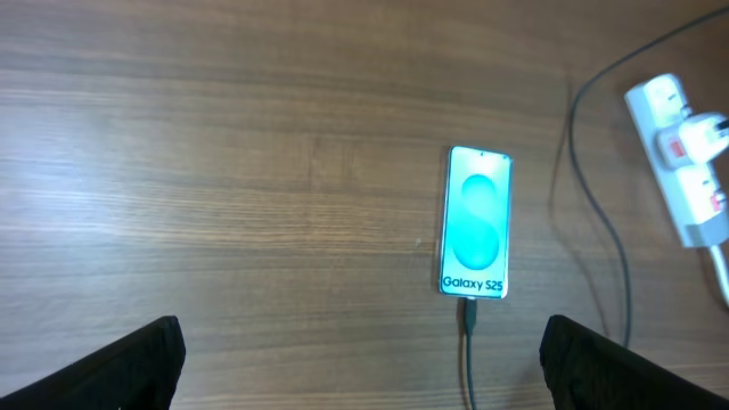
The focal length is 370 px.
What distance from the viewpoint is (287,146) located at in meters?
0.333

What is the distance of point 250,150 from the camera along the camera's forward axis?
0.324m

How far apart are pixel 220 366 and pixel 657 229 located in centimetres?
49.9

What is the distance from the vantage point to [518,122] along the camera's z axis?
40.2 centimetres

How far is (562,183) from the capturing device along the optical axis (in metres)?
0.407

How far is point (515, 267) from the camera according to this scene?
1.245 ft

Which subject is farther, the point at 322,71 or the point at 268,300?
the point at 322,71

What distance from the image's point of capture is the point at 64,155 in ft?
0.939

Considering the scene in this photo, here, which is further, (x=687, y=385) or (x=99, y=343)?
(x=99, y=343)

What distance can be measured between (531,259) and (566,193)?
0.290ft

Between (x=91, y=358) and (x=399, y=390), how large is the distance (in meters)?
0.311

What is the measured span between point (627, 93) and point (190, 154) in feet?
1.632

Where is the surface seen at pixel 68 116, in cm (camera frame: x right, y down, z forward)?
(-23.6, -7.1, 29.0)

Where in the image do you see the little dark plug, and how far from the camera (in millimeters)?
[467,313], 357 millimeters

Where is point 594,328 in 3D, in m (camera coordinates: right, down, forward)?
(0.249, 0.133, 0.397)

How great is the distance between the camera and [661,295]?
1.401 ft

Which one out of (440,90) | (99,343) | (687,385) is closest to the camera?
(687,385)

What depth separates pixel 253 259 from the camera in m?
0.314
